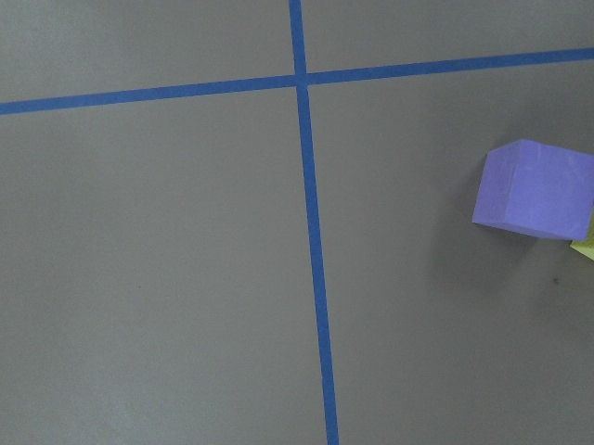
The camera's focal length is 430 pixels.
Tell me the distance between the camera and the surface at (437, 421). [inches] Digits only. 15
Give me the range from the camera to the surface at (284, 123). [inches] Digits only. 15
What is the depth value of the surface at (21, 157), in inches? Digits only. 15
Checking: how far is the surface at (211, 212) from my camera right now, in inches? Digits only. 15
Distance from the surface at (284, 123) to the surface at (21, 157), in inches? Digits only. 9
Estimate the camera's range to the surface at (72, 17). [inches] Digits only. 15
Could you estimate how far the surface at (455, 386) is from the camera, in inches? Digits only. 15
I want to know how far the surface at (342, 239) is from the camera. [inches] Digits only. 15
